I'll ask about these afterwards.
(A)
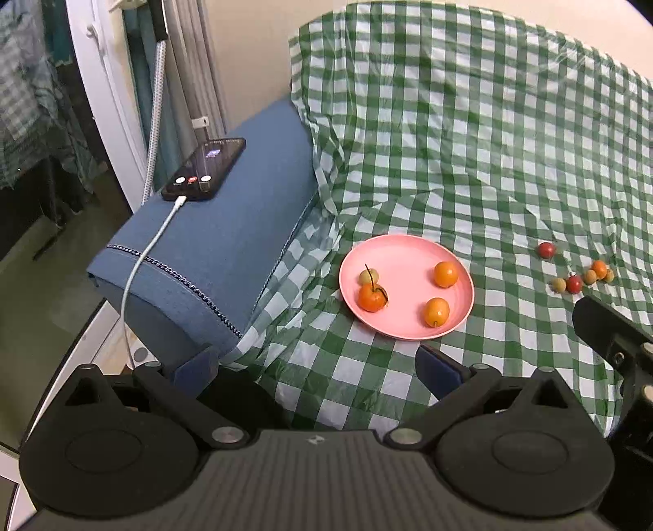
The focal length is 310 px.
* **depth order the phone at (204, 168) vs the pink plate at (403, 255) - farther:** the pink plate
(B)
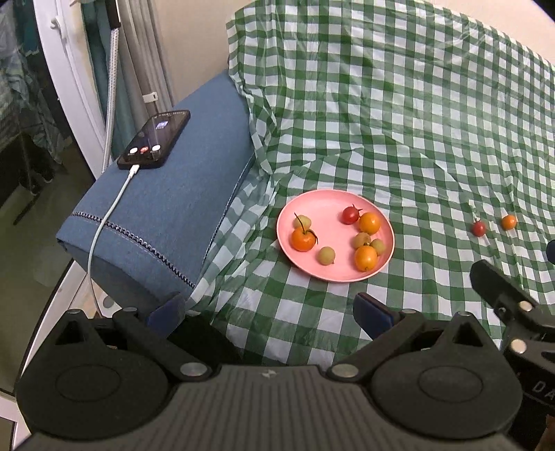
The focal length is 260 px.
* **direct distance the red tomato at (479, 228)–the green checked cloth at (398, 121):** 14 inches
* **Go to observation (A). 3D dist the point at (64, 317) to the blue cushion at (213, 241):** 39 inches
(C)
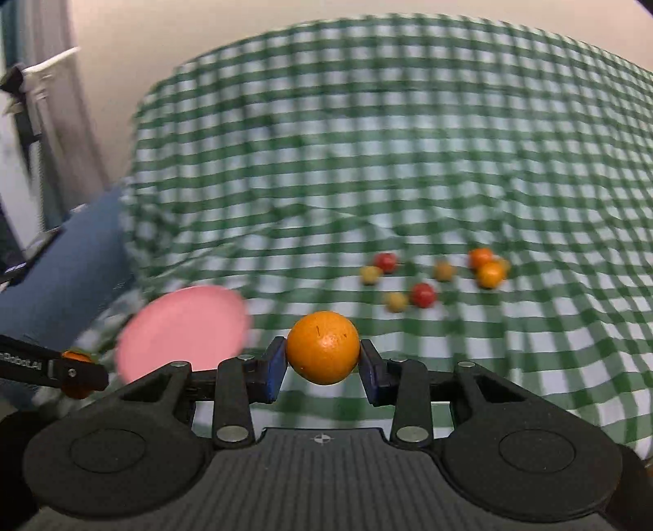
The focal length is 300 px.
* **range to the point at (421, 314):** 14 inches
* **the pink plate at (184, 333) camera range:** 15 inches
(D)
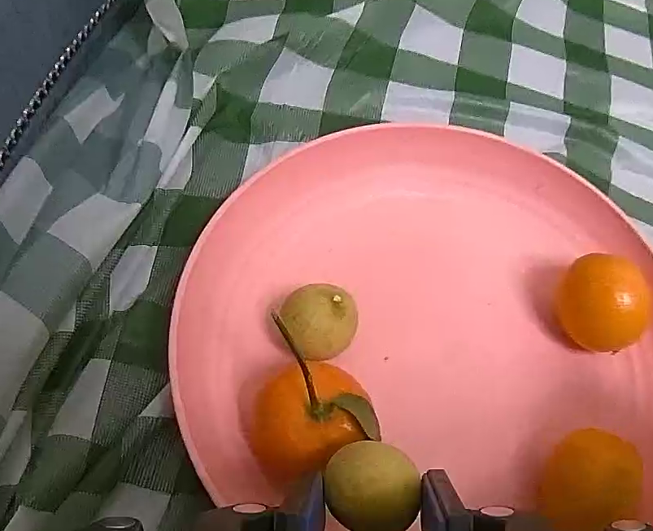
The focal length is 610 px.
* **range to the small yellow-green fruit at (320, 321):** 8 inches
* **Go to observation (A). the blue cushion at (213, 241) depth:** 12 inches
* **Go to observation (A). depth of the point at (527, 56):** 18 inches
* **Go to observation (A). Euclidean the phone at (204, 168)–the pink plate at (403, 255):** 13 inches
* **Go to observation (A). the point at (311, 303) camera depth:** 16 inches
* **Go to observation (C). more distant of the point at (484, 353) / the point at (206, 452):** the point at (484, 353)
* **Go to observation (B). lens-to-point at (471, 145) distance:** 21 inches
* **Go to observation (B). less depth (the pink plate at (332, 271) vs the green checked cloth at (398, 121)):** the pink plate
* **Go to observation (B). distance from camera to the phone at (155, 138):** 14 inches
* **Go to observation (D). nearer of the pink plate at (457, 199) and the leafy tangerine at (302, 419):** the leafy tangerine
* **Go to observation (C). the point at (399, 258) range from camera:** 18 inches
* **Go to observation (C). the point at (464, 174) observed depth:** 21 inches
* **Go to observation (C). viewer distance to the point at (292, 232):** 22 inches
